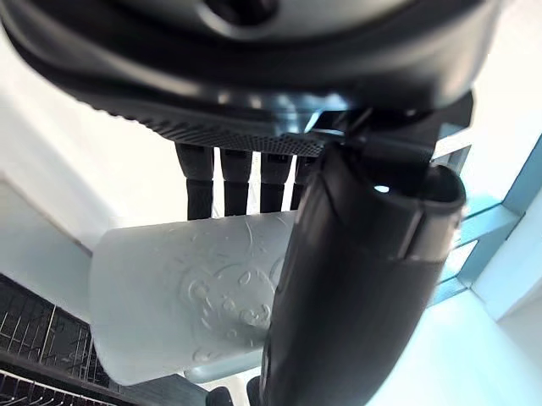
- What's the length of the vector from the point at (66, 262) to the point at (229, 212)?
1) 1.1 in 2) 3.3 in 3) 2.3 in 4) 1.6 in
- 2
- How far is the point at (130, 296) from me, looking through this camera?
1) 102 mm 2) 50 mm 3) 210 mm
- 1
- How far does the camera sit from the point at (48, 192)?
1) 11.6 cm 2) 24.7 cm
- 1
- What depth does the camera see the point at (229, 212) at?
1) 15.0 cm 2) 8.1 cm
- 1
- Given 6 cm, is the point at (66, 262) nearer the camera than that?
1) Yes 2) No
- 2
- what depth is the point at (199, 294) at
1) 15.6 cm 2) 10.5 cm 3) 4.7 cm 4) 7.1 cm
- 2
